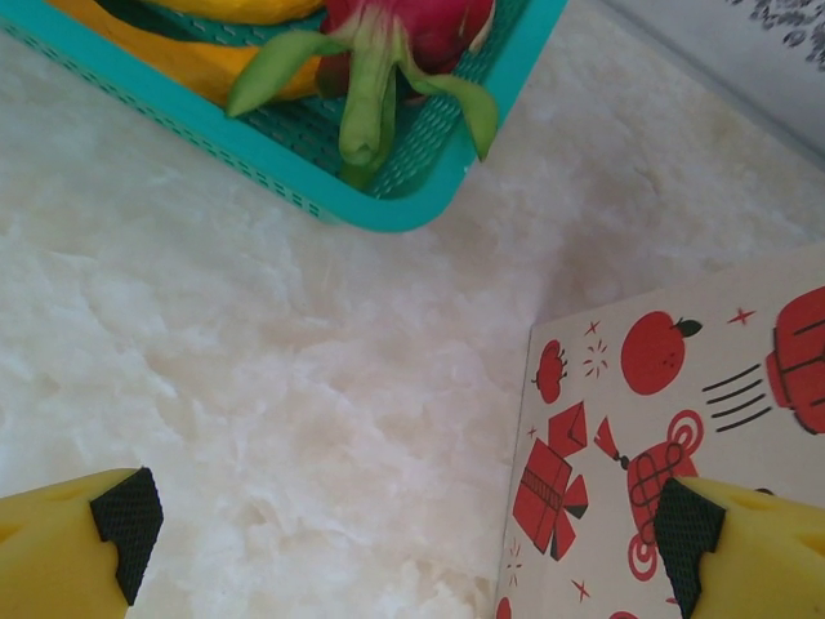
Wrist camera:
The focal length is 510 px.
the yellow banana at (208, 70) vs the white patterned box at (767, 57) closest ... yellow banana
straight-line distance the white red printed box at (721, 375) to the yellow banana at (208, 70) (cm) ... 27.5
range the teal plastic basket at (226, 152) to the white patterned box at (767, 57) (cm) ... 46.2
